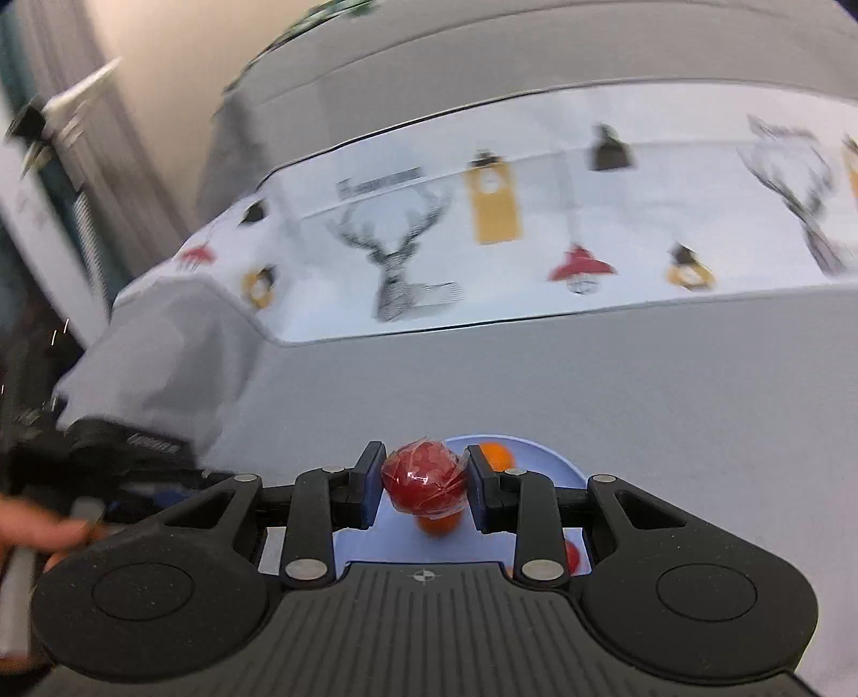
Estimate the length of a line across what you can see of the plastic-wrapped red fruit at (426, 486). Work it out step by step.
True size ≈ 2.7 cm
Edges: (412, 442), (437, 517)
Apparent size = √((437 − 412)² + (517 − 442)²) = 79 px
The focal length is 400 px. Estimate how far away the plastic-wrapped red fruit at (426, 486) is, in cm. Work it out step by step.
Depth = focal length × true size ÷ apparent size = 400 × 2.7 ÷ 79 = 13.7 cm
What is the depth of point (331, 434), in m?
0.409
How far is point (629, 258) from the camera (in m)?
0.437
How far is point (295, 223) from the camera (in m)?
0.603
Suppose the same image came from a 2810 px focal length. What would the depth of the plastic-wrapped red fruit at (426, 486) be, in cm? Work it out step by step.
Depth = focal length × true size ÷ apparent size = 2810 × 2.7 ÷ 79 = 96.0 cm
